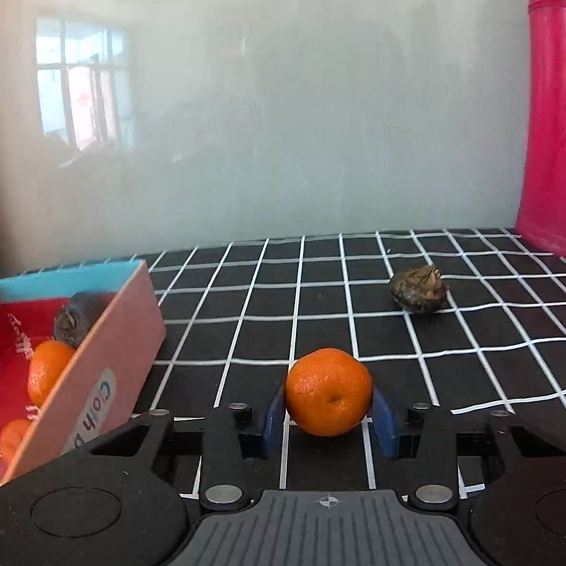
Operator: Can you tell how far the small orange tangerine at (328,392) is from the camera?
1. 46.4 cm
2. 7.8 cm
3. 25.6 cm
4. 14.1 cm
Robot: 4. 14.1 cm
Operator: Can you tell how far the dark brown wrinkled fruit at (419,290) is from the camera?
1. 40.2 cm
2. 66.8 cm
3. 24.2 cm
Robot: 3. 24.2 cm
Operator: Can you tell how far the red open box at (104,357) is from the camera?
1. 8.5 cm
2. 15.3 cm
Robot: 2. 15.3 cm
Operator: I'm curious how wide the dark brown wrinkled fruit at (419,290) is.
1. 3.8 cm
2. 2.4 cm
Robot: 1. 3.8 cm
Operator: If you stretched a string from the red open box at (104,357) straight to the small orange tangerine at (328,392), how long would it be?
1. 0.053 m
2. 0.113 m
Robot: 2. 0.113 m
